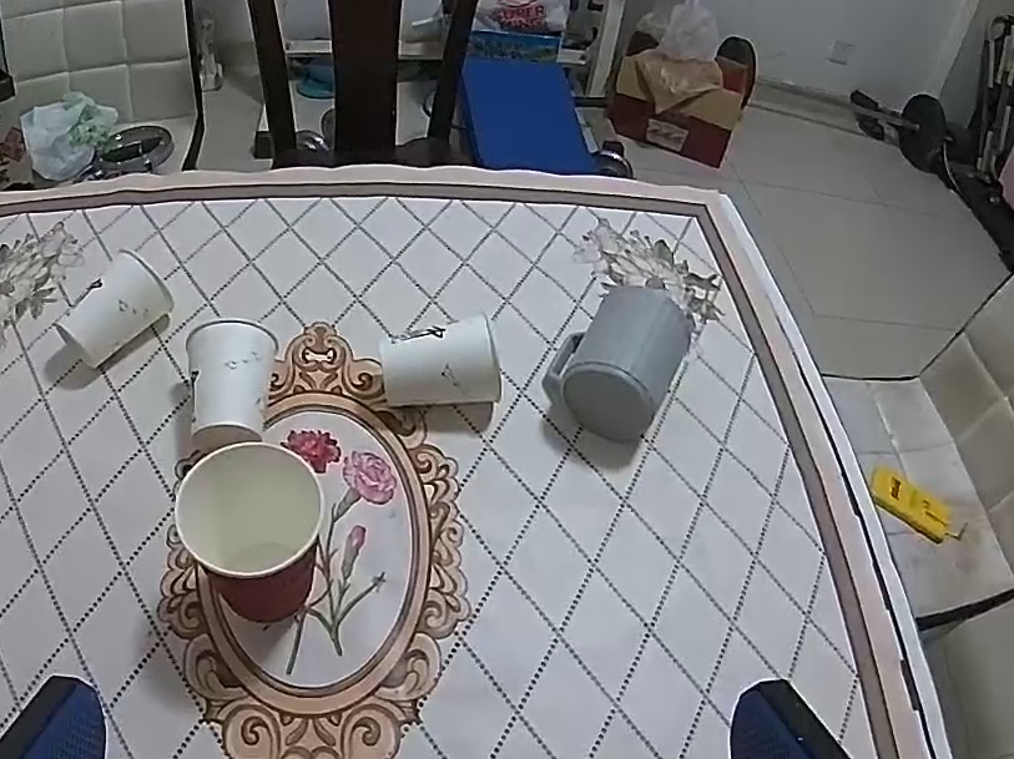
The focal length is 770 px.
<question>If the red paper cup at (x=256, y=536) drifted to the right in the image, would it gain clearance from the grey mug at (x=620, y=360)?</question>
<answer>no</answer>
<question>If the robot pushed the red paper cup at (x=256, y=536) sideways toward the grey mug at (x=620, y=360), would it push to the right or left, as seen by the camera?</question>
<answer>right</answer>
